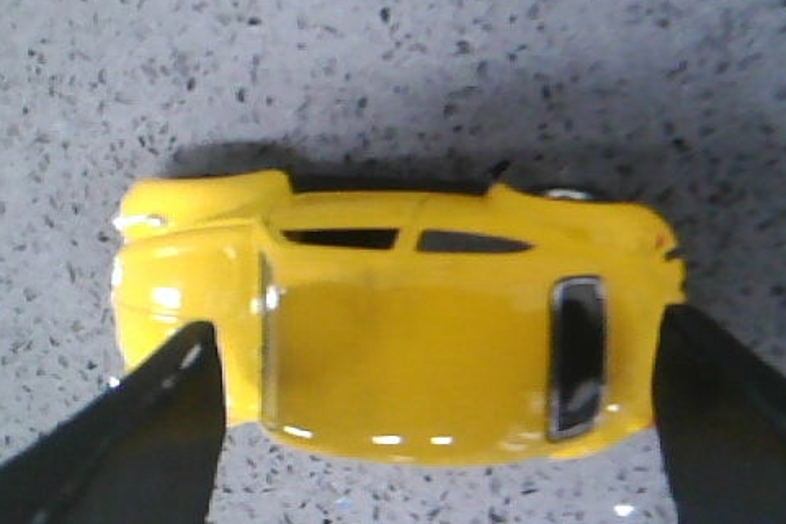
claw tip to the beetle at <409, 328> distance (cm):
1.2
